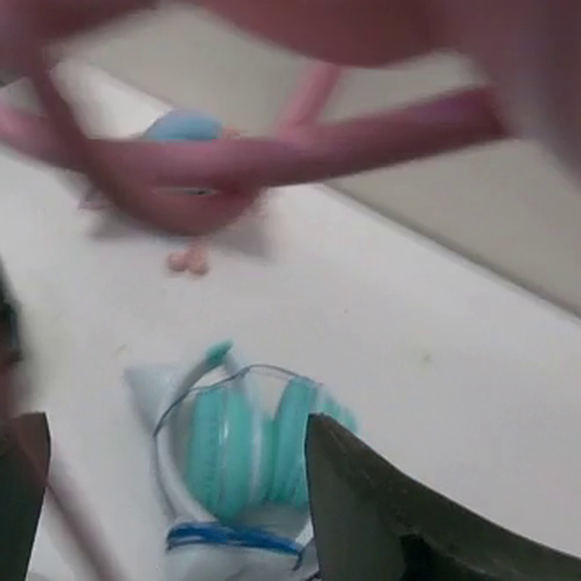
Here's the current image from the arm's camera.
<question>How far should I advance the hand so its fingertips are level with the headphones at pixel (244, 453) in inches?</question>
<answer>about 5.7 inches</answer>
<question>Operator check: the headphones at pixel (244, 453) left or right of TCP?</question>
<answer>right</answer>
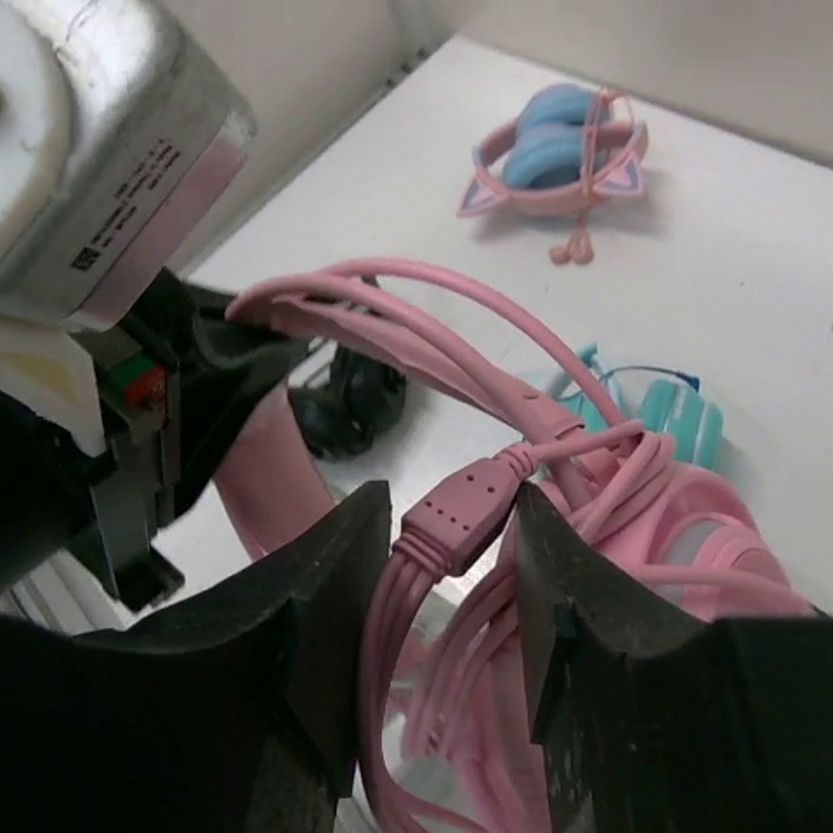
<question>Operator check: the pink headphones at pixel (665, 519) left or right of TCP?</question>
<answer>right</answer>
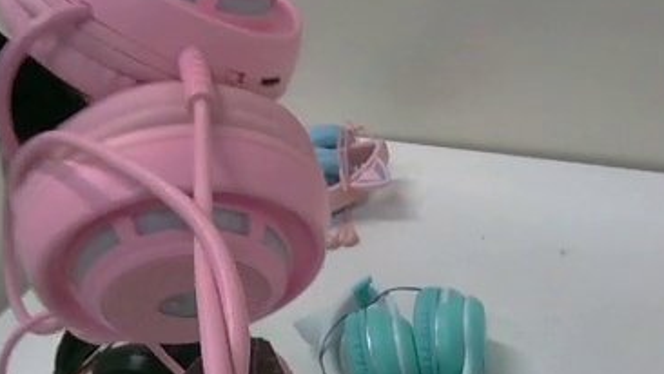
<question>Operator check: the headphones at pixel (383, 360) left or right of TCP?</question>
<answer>right</answer>
